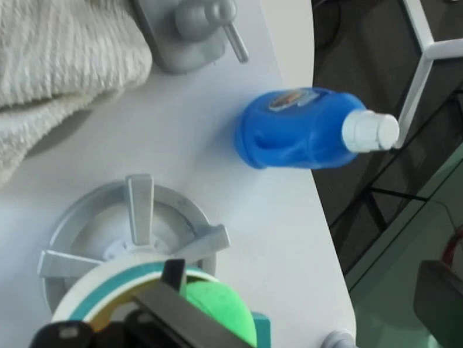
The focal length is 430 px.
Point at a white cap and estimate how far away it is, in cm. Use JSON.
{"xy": [369, 128], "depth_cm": 24.7}
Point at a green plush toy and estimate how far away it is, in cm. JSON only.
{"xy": [210, 295], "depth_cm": 24.2}
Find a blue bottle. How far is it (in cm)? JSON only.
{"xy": [307, 127], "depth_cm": 26.9}
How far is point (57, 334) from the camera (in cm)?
10.0
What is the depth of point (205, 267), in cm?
34.2
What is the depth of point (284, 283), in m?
0.400
